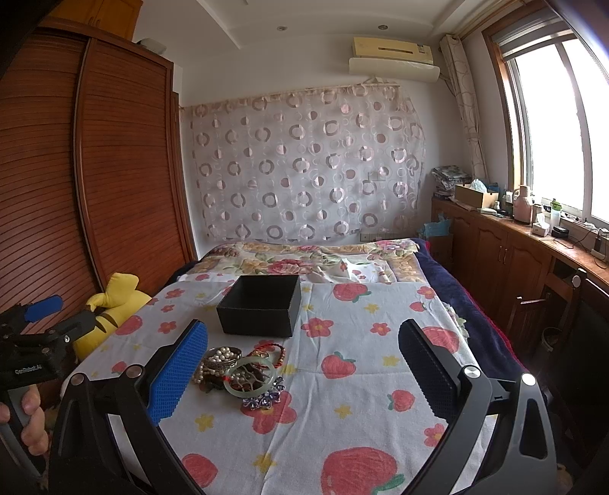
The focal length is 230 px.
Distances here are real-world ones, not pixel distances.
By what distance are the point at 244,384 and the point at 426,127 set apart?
2429mm

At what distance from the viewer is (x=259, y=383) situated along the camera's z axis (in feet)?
0.884

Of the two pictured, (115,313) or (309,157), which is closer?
(115,313)

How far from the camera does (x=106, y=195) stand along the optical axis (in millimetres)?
713

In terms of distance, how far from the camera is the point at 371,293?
47.7cm

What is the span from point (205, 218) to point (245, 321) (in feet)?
7.182

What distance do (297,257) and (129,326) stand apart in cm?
110.1

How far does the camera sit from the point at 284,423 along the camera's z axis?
22.0 centimetres

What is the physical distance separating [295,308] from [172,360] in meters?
0.334

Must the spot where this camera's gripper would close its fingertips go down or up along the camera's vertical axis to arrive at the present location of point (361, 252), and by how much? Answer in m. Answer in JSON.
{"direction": "up", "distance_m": 0.064}

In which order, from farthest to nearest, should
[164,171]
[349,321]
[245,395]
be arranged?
[164,171] > [349,321] > [245,395]

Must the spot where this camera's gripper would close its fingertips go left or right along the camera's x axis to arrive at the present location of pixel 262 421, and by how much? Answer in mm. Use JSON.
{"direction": "left", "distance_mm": 49}

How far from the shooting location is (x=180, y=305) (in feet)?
1.571

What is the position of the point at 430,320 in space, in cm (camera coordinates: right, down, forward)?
(23.0, 11.4, 36.8)

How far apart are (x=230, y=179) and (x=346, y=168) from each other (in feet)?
3.652

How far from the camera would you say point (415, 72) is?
1.476 metres

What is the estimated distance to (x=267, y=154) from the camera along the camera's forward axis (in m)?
2.016

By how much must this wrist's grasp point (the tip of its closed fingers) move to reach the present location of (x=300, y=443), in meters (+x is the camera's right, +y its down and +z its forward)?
(-0.005, 0.164, 0.064)

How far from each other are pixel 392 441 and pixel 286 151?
7.130 ft

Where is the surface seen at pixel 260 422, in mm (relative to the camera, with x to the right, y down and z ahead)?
(-51, 193, 221)

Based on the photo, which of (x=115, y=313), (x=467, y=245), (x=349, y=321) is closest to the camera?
(x=349, y=321)

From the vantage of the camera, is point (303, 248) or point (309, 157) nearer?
point (303, 248)

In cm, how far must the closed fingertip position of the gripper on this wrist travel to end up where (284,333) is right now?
25.4

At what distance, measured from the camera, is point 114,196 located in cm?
77.0

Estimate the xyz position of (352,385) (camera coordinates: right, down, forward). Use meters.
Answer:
(0.064, 0.166, 0.268)

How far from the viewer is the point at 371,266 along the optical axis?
4.000 feet

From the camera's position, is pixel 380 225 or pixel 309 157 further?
pixel 380 225
